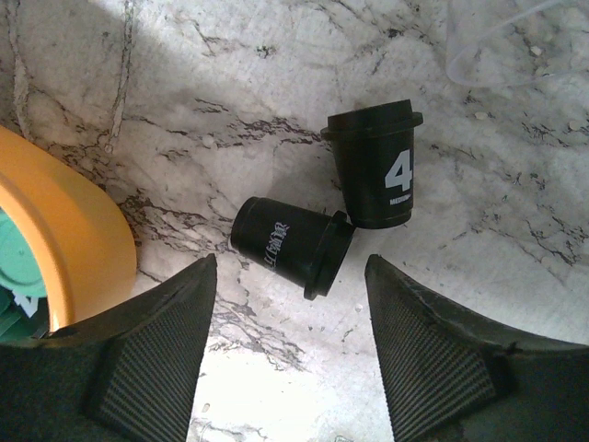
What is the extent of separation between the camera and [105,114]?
162 mm

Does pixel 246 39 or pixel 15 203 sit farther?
pixel 246 39

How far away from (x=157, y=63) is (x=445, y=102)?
0.123m

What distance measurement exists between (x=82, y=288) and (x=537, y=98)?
18.0cm

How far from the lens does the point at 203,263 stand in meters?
0.132

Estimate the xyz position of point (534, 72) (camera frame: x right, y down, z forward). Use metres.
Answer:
(0.092, -0.058, 0.139)

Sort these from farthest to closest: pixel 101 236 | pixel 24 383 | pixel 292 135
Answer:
1. pixel 292 135
2. pixel 101 236
3. pixel 24 383

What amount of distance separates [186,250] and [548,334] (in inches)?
6.55

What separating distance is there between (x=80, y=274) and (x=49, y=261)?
0.043 feet

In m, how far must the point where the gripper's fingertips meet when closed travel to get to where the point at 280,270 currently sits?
0.012

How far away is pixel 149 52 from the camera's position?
0.510ft

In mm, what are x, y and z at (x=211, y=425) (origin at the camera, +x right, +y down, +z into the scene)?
(-44, 104, 185)

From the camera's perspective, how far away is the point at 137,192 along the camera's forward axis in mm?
167

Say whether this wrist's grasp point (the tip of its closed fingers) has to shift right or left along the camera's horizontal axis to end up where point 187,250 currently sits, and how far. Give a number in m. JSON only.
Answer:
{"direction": "left", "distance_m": 0.046}

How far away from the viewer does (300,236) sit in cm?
13.2

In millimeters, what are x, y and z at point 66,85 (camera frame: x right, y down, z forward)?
(-104, -63, 162)

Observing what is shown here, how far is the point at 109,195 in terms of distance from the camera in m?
0.169

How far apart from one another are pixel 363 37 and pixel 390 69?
0.056ft

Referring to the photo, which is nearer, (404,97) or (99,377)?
(99,377)

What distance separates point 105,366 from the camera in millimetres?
63

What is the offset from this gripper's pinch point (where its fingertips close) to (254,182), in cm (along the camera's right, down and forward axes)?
(-1.3, -3.6, 1.1)

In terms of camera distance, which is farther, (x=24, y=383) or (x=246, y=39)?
(x=246, y=39)

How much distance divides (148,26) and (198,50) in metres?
0.024

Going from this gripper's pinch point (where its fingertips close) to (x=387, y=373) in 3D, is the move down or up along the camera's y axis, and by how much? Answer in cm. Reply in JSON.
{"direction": "down", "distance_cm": 3.0}

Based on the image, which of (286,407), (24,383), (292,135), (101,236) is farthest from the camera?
(286,407)

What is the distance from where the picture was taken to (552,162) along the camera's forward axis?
0.473 feet

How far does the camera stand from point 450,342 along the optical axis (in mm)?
69
